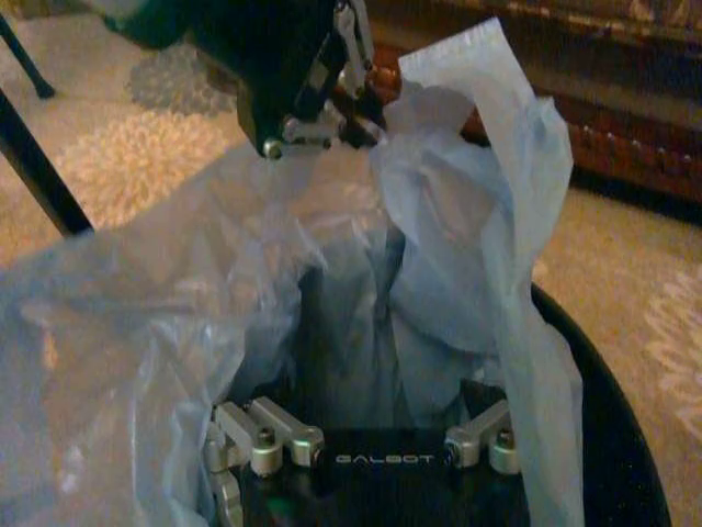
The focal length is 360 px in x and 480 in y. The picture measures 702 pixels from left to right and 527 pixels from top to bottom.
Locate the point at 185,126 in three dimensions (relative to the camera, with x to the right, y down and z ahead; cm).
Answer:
(-37.2, -23.8, 77.9)

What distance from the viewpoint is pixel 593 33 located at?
0.510 meters

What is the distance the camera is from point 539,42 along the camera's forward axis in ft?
1.988

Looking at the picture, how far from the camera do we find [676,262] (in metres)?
0.659

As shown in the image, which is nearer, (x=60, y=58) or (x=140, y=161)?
(x=140, y=161)

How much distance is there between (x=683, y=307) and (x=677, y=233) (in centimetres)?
17.0

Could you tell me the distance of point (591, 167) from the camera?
2.188 feet

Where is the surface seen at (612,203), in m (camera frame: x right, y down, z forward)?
(0.543, -0.107, 0.745)

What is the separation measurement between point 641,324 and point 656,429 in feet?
0.485

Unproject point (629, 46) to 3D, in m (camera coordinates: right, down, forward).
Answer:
(0.438, -0.269, 0.565)

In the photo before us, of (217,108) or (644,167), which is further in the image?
(217,108)

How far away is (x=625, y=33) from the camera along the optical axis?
49.2 centimetres

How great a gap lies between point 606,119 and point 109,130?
3.203 feet

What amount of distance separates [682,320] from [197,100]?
102.1 centimetres

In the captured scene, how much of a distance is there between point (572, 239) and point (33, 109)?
3.726 ft

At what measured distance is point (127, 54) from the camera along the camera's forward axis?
0.955m

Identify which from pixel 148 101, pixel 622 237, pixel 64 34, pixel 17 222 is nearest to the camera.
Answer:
pixel 17 222

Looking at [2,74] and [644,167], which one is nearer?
[644,167]

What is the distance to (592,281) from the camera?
619mm

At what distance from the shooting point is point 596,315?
0.579 meters

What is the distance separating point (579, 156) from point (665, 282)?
8.78 inches

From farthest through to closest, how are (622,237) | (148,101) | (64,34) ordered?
(64,34) → (148,101) → (622,237)

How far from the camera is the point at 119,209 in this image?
61.0 centimetres
